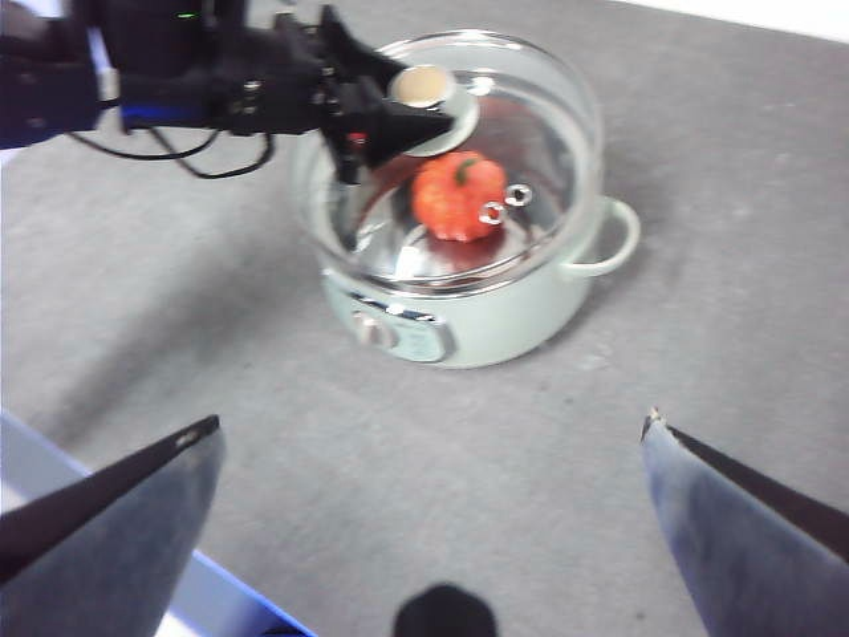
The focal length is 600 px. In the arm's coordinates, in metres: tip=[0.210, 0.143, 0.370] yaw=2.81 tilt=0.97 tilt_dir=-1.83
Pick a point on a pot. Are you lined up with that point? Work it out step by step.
Pot: pixel (531, 312)
Spot straight below the gripper: (482, 631)
Error right in the picture: about 0.047 m
Error up in the picture: about 0.207 m
Picture right, in the arm's axes = (cos(yaw), sin(yaw)) = (cos(2.81), sin(2.81)) = (-0.946, 0.326)
Picture up, in the arm's axes = (-sin(yaw), cos(yaw)) = (-0.326, -0.946)
Move = error right * picture right + error up * picture up = 0.047 * (-0.946, 0.326) + 0.207 * (-0.326, -0.946) = (-0.112, -0.180) m
Target = tip + move = (0.210, 0.143) + (-0.112, -0.180) = (0.098, -0.037) m
Length of the move = sqrt((-0.112)^2 + (-0.180)^2) = 0.212 m
Lined up (within 0.02 m)? 0.212 >= 0.02, so no
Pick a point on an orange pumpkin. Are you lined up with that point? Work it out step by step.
Orange pumpkin: pixel (454, 199)
Spot straight below the gripper: (482, 631)
Error right in the picture: about -0.009 m
Error up in the picture: about 0.312 m
Picture right, in the arm's axes = (cos(yaw), sin(yaw)) = (cos(2.81), sin(2.81)) = (-0.946, 0.326)
Picture up, in the arm's axes = (-sin(yaw), cos(yaw)) = (-0.326, -0.946)
Move = error right * picture right + error up * picture up = -0.009 * (-0.946, 0.326) + 0.312 * (-0.326, -0.946) = (-0.093, -0.298) m
Target = tip + move = (0.210, 0.143) + (-0.093, -0.298) = (0.117, -0.155) m
Length of the move = sqrt((-0.093)^2 + (-0.298)^2) = 0.312 m
Lined up (within 0.02 m)? 0.312 >= 0.02, so no
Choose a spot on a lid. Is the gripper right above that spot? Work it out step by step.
Lid: pixel (531, 120)
Spot straight below the gripper: (482, 631)
Error right in the picture: about 0.060 m
Error up in the picture: about 0.377 m
Picture right, in the arm's axes = (cos(yaw), sin(yaw)) = (cos(2.81), sin(2.81)) = (-0.946, 0.326)
Picture up, in the arm's axes = (-sin(yaw), cos(yaw)) = (-0.326, -0.946)
Move = error right * picture right + error up * picture up = 0.060 * (-0.946, 0.326) + 0.377 * (-0.326, -0.946) = (-0.180, -0.337) m
Target = tip + move = (0.210, 0.143) + (-0.180, -0.337) = (0.030, -0.194) m
Length of the move = sqrt((-0.180)^2 + (-0.337)^2) = 0.382 m
Lined up (within 0.02 m)? 0.382 >= 0.02, so no
